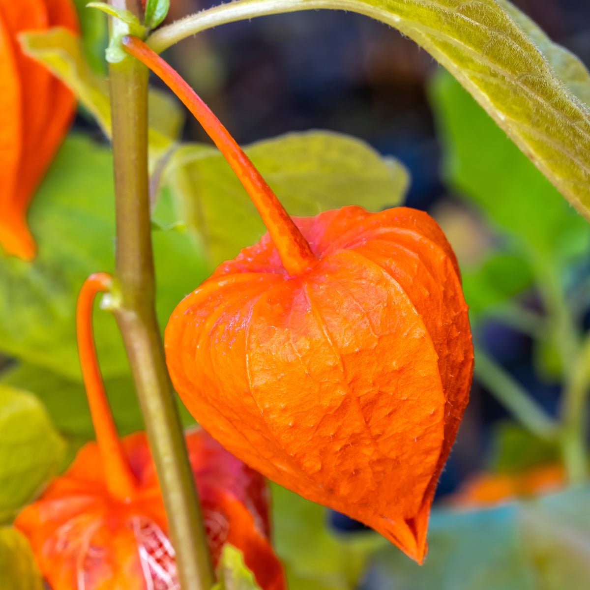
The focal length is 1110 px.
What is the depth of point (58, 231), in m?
0.241
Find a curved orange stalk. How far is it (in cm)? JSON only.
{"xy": [238, 162], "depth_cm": 15.3}
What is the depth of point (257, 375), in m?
0.150
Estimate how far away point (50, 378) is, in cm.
25.4
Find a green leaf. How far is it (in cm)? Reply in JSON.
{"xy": [288, 175], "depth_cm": 20.8}
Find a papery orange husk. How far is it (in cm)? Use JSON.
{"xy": [327, 350], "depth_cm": 14.9}
